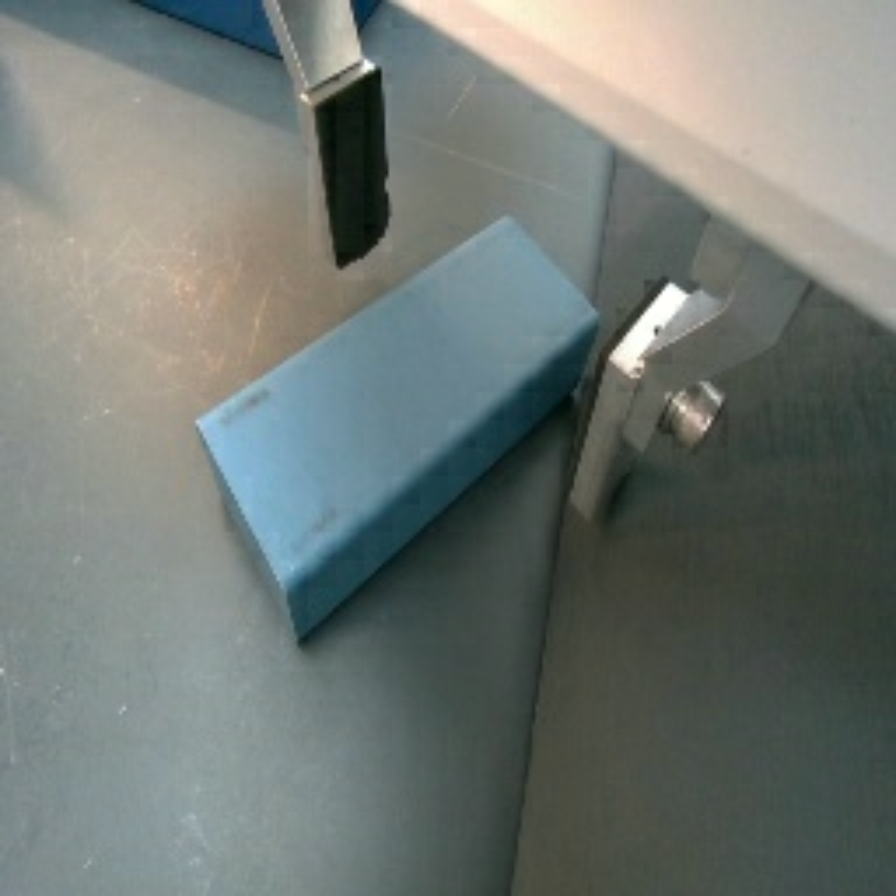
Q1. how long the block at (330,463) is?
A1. 0.099 meters

